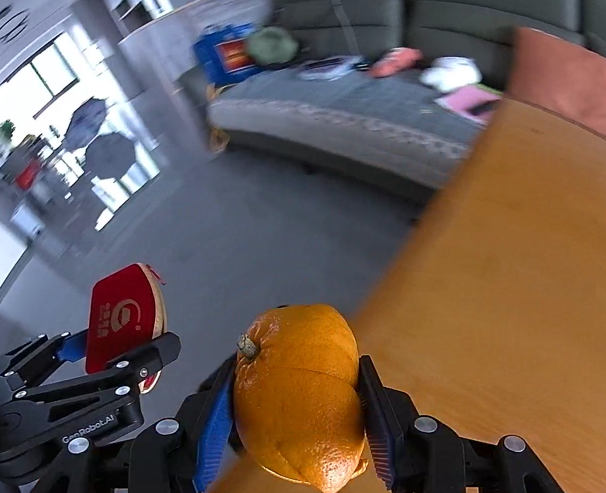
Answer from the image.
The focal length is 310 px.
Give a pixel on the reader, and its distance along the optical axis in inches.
The camera can't see the reader from here.
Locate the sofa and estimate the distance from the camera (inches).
x=348, y=106, 36.9 inches
